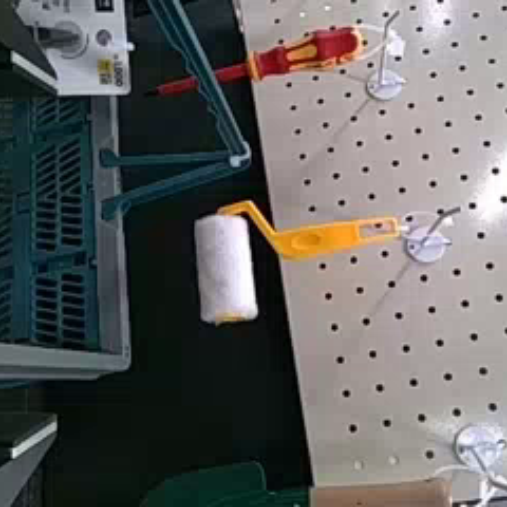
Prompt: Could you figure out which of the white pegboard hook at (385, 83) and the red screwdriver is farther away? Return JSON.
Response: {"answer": "white pegboard hook"}

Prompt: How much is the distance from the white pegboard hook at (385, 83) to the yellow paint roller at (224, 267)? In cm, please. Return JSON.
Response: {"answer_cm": 26.7}

